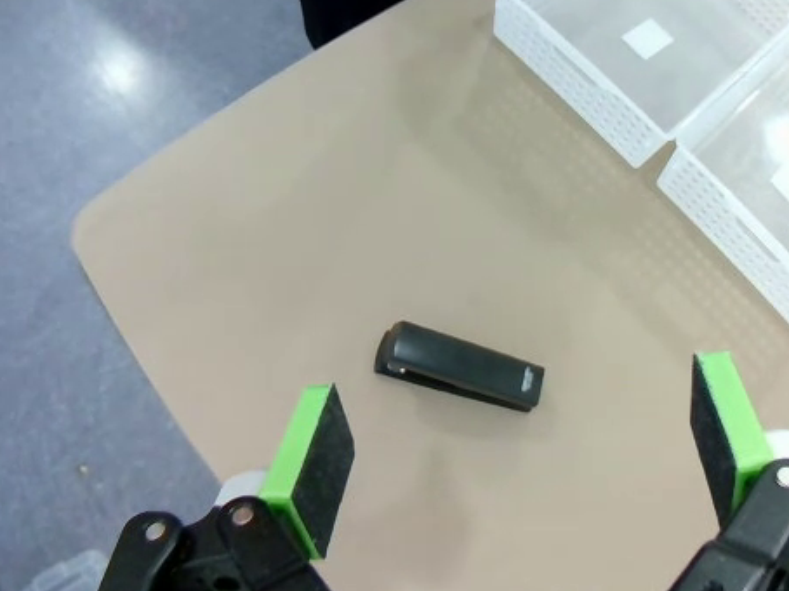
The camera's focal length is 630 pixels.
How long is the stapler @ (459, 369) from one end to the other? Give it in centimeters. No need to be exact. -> 12 centimeters
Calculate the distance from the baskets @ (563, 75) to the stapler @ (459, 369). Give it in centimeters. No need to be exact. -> 28 centimeters
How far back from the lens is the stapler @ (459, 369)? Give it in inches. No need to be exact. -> 16 inches
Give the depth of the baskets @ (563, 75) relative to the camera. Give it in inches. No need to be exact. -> 22 inches
